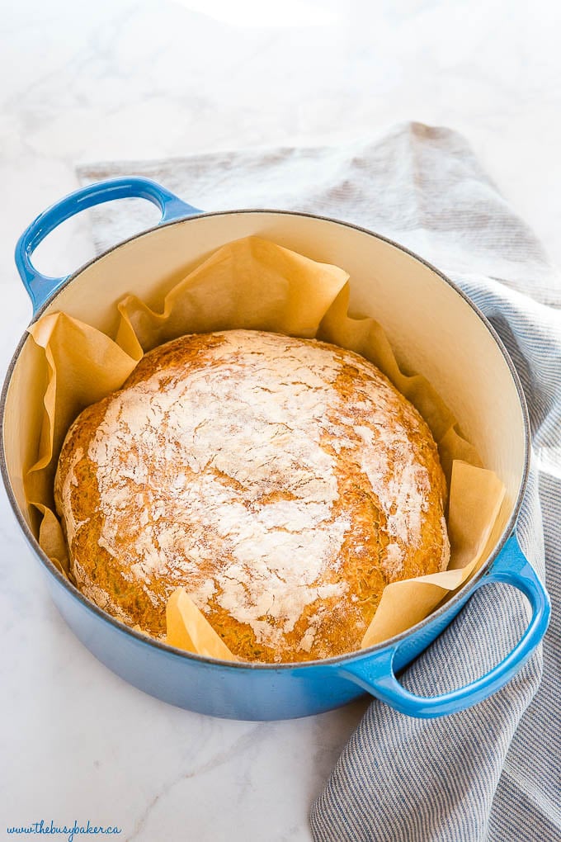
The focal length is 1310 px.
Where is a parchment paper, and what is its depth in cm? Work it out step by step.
Location: (270, 307)
Edges: (48, 314), (495, 516)
Size in pixels = √((495 − 48)² + (516 − 314)²) = 491 px
Physical size ≈ 26.9 cm
Distance from the camera = focal length × physical size / size in pixels = 1310 × 26.9 / 491 = 71.8 cm
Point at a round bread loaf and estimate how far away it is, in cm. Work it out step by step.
Location: (253, 492)
Edges: (58, 481), (441, 505)
Size in pixels = √((441 − 58)² + (505 − 481)²) = 384 px
Physical size ≈ 19.4 cm
Distance from the camera = focal length × physical size / size in pixels = 1310 × 19.4 / 384 = 66.2 cm
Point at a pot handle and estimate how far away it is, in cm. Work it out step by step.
Location: (483, 685)
Edges: (388, 704), (544, 588)
Size in pixels = √((544 − 388)² + (704 − 588)²) = 194 px
Physical size ≈ 8.6 cm
Distance from the camera = focal length × physical size / size in pixels = 1310 × 8.6 / 194 = 58.1 cm
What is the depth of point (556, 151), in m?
0.876
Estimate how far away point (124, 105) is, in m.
0.870
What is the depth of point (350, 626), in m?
0.637
